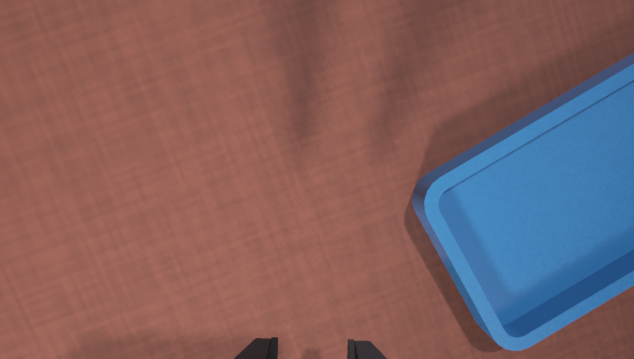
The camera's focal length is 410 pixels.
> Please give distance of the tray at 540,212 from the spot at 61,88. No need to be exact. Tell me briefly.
About 160 mm.
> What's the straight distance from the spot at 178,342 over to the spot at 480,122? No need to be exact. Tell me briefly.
About 125 mm, straight-line.
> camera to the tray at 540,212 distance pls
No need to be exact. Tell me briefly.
137 mm.
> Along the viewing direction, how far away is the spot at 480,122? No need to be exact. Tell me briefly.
The spot at 480,122 sits about 136 mm away.
